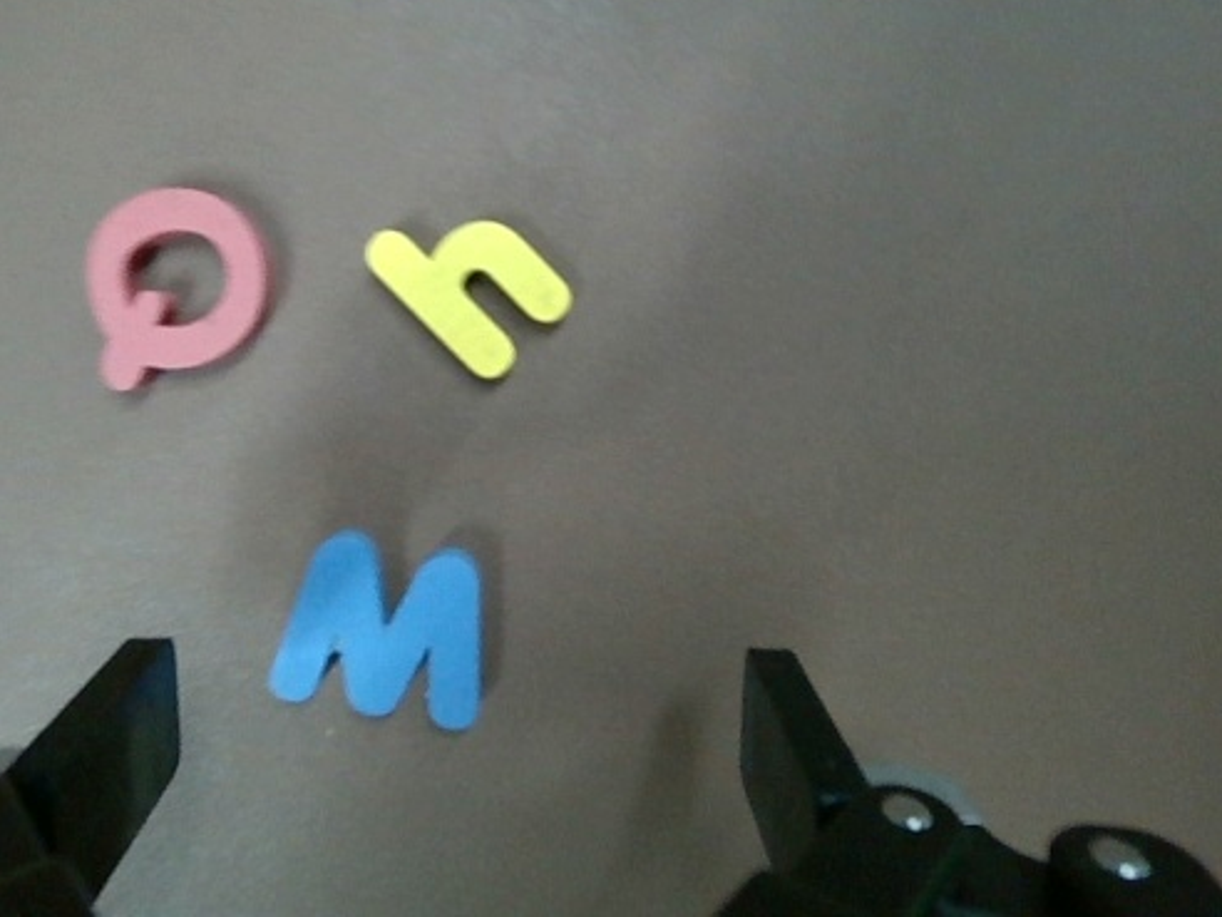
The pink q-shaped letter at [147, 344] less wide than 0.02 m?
no

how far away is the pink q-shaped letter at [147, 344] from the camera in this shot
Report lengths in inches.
6.8 in

